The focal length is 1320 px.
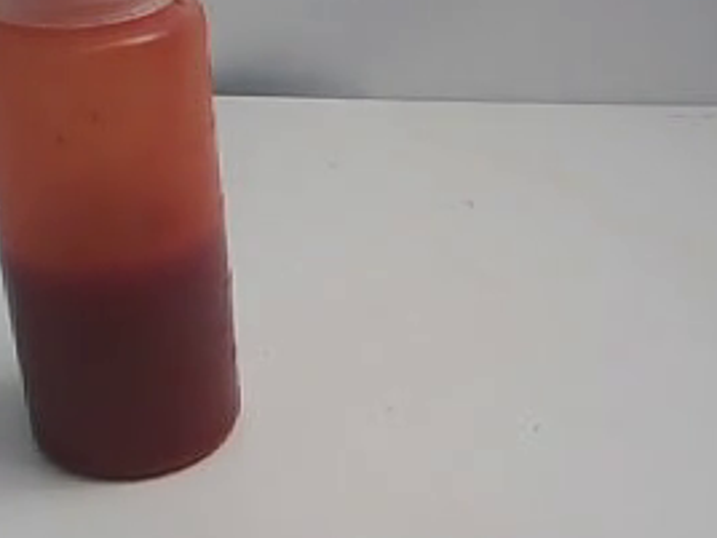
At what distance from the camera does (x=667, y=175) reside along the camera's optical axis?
652 mm

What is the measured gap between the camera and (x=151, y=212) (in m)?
0.404

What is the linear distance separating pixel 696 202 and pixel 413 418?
0.226m

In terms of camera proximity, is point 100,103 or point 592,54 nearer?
point 100,103

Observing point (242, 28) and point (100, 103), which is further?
point (242, 28)

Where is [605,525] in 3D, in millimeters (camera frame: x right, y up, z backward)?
(80, -83, -417)

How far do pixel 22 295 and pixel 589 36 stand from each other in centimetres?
40.2

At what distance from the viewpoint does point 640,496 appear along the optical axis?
1.406 feet

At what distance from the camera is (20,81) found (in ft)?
1.244

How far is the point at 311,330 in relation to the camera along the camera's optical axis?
1.723ft

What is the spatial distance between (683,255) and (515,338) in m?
0.108

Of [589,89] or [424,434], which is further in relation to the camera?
[589,89]

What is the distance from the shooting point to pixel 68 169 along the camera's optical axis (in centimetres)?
39.1

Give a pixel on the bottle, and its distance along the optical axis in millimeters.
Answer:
(100,169), 392 millimeters

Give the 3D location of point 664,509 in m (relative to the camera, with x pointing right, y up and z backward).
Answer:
(0.100, -0.079, -0.423)

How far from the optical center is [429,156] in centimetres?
67.7

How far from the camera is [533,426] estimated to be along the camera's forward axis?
0.465m

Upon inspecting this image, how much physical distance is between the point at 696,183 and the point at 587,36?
120 millimetres
